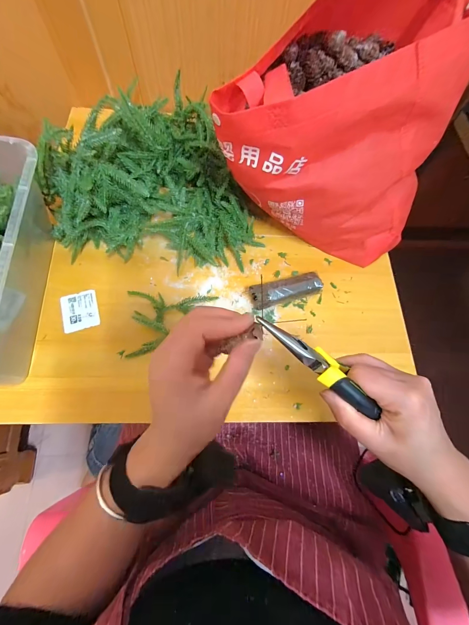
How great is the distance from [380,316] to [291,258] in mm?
170

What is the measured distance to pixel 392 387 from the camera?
20.2 centimetres

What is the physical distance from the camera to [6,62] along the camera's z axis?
2.068 feet

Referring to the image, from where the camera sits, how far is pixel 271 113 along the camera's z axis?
260 millimetres

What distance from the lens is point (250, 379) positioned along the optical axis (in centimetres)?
37.4

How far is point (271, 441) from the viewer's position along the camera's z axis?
0.425m

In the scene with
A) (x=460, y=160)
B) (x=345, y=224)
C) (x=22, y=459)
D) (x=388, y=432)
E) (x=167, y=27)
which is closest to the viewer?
(x=388, y=432)

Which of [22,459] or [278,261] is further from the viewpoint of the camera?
[22,459]

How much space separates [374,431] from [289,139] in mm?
290

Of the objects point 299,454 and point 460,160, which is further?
point 460,160

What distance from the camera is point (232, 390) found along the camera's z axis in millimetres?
186

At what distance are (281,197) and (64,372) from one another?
38.6 centimetres

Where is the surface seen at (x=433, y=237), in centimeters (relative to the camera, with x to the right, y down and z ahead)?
(50.0, -18.8, 67.3)

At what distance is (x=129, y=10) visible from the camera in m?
0.427

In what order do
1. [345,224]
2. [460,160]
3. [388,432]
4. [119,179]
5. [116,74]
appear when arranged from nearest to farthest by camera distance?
[388,432] < [119,179] < [345,224] < [116,74] < [460,160]

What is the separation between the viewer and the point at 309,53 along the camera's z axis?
40.0 centimetres

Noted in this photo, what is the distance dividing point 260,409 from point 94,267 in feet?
1.102

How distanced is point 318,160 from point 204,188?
19.1 cm

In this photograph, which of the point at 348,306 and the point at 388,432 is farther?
the point at 348,306

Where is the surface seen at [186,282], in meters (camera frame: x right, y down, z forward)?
(-0.075, -0.046, 0.420)

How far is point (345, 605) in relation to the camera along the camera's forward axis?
0.185 meters

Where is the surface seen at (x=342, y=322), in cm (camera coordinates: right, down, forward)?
(17.0, 1.5, 42.1)

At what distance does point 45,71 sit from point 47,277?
2.025 feet
